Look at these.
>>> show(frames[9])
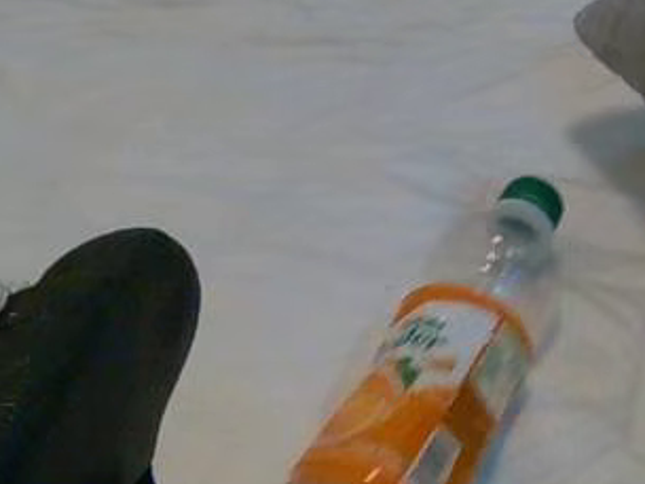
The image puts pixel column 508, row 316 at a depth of 30.1 cm.
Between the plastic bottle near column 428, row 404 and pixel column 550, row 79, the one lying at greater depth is pixel column 550, row 79.
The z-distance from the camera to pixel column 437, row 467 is 26.2 cm.
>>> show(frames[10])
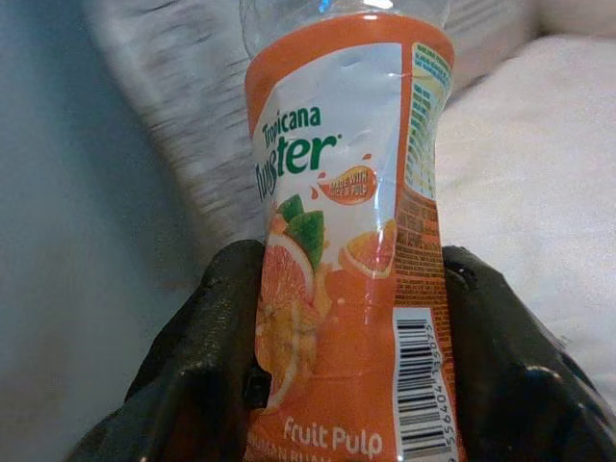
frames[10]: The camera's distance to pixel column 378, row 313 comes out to 6.7 cm.
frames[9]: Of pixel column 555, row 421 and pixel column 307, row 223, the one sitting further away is pixel column 307, row 223.
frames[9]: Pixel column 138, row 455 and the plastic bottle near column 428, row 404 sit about 19.7 cm from each other.
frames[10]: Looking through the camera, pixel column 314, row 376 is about 6.6 cm away.
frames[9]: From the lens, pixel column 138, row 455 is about 8.5 cm away.
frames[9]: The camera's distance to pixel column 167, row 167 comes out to 48.2 cm.
